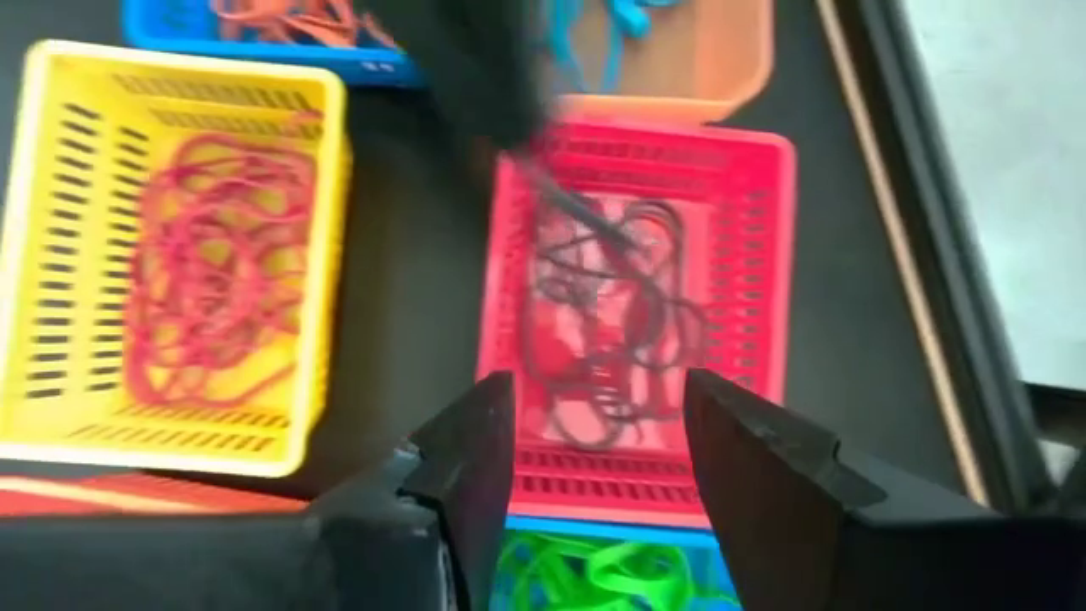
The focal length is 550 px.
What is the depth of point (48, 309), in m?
0.209
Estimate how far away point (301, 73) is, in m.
0.207
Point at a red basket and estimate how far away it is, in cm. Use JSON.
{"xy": [715, 170], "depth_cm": 23.8}
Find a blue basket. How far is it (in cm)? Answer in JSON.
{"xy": [363, 67], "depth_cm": 22.1}
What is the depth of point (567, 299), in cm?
26.3
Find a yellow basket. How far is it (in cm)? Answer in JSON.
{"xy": [114, 102], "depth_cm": 22.5}
